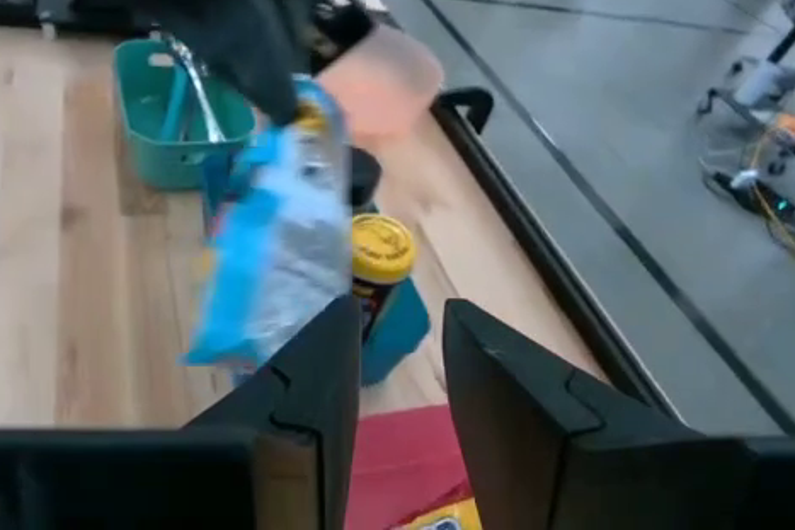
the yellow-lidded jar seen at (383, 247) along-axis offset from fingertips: 8 in
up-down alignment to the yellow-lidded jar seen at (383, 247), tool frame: down by 3 in
